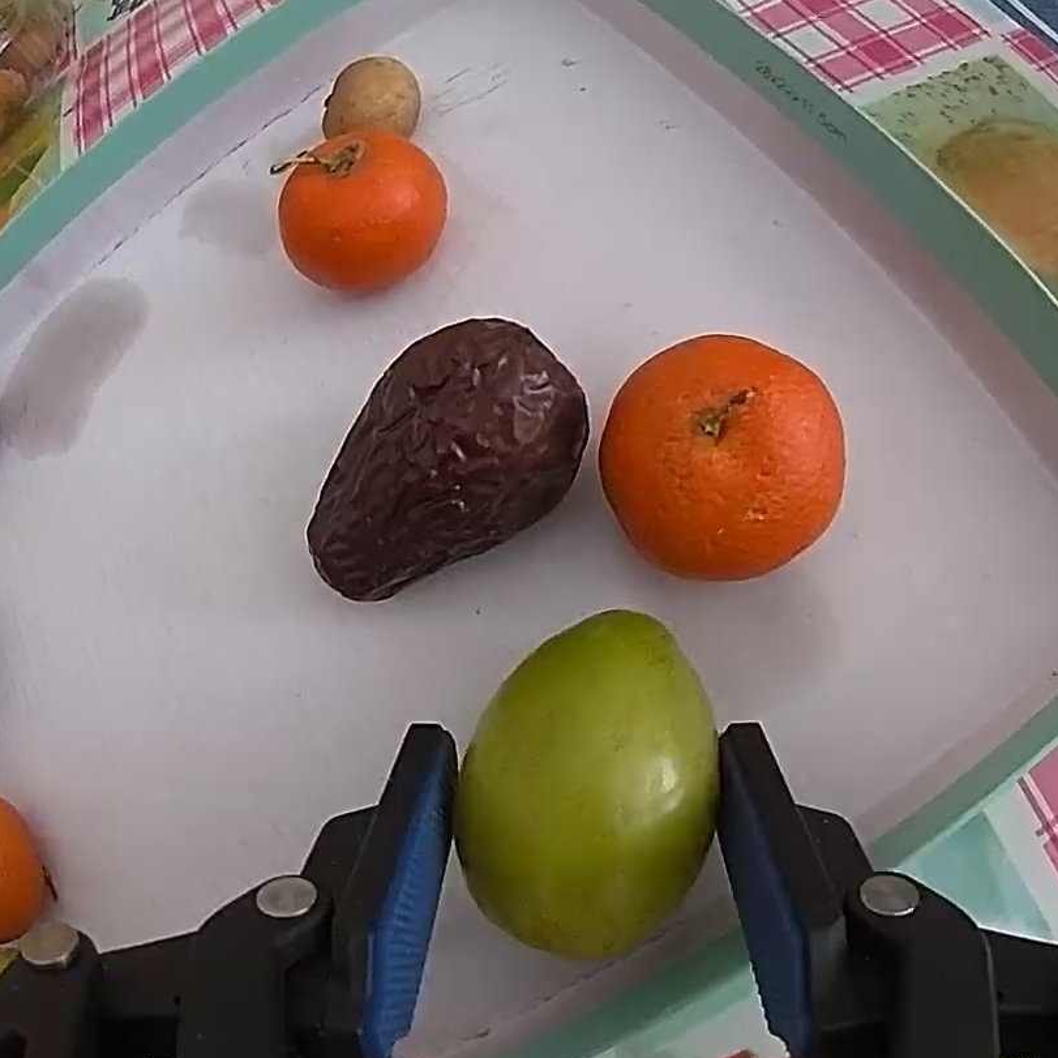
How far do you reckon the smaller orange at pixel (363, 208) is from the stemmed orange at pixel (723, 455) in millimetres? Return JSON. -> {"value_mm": 86}
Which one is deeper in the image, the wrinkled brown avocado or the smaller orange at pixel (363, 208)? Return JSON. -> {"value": "smaller orange"}
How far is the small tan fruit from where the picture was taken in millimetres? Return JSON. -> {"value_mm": 161}
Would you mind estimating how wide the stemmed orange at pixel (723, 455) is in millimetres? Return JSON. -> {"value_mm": 37}
